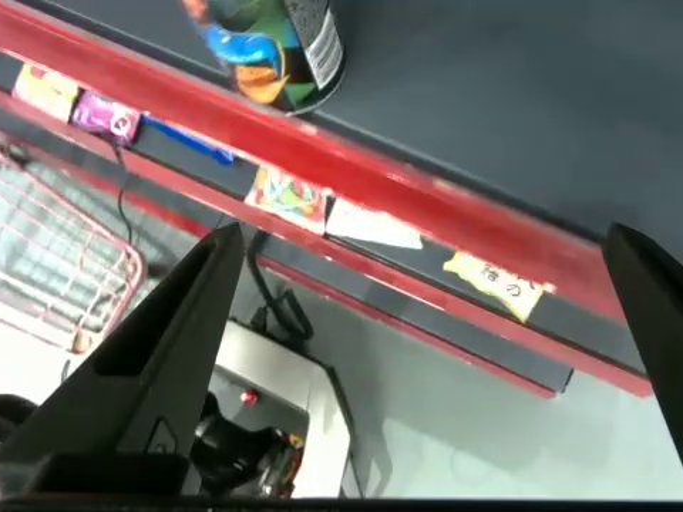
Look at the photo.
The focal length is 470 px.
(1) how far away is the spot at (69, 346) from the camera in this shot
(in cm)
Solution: Roughly 122.9 centimetres.
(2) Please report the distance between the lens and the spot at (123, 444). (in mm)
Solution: It's roughly 72 millimetres from the lens.
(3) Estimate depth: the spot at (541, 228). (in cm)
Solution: That's 22.8 centimetres.
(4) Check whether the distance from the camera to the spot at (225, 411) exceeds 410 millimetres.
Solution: yes
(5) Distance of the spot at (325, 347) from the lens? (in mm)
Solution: I'd estimate 1137 millimetres.
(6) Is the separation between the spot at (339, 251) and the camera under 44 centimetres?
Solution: no
